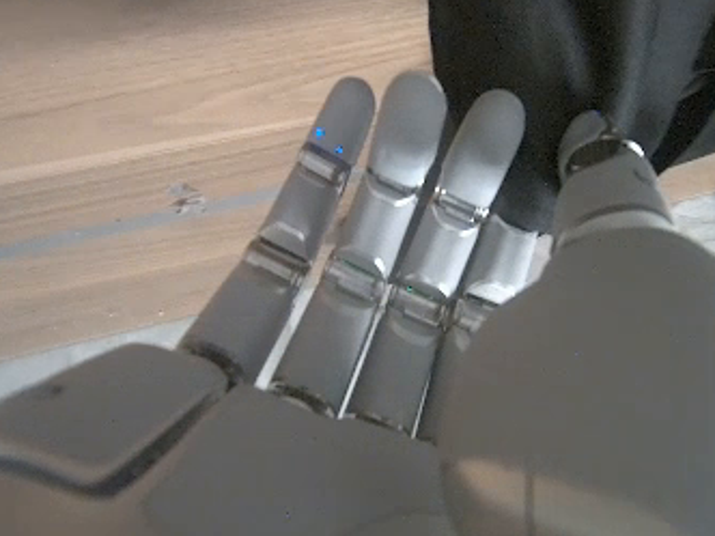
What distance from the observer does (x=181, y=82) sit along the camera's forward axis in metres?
0.234

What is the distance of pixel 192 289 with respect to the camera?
1.621 feet

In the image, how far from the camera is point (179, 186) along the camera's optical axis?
31.3cm

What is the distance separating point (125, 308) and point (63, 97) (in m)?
0.312

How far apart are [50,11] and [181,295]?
1.122 ft

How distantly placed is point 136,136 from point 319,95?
0.312 feet

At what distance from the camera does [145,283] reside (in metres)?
0.447

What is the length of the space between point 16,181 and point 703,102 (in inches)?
15.87

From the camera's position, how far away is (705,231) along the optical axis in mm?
636

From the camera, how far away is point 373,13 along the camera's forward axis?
220 millimetres

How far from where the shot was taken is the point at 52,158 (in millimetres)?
264

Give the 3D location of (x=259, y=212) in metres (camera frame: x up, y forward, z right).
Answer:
(0.037, 0.371, -0.071)

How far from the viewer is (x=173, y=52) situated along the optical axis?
0.218m

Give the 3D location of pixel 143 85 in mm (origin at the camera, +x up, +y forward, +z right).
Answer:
(74, 230, -94)

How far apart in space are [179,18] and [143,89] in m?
0.043

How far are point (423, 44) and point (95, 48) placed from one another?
14.3cm

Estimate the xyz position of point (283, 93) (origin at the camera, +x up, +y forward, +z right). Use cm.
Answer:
(8.1, 25.5, -3.6)

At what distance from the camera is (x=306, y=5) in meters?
0.209
